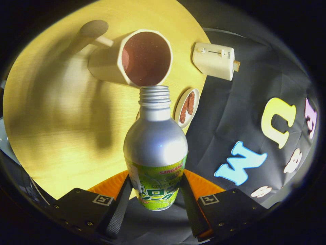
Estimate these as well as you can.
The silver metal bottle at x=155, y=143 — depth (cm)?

roughly 8.2 centimetres

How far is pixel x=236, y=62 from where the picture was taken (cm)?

roughly 31.5 centimetres

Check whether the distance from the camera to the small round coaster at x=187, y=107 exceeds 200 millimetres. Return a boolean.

true

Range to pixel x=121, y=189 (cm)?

roughly 8.7 centimetres

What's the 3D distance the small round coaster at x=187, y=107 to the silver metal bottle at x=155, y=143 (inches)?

roughly 14.4 inches

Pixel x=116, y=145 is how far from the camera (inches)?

roughly 9.5 inches

